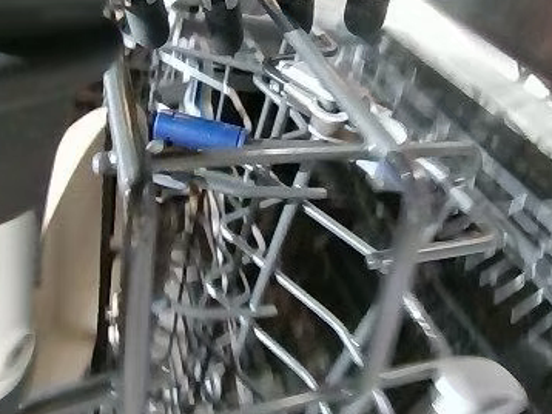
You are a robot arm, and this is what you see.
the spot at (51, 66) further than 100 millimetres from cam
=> No.
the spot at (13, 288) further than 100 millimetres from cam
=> No.
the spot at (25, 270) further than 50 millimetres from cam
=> Yes.
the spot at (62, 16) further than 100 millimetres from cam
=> No.
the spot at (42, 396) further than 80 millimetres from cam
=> Yes.
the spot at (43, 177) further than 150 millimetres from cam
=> No.
